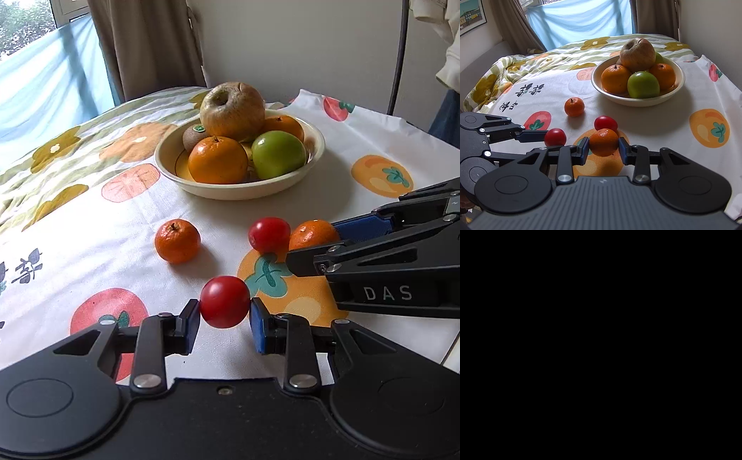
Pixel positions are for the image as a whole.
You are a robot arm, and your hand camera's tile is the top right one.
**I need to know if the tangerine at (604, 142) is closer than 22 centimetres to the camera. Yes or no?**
Yes.

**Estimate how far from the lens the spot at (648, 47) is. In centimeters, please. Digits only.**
21.3

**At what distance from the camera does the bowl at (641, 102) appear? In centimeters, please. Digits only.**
19.7

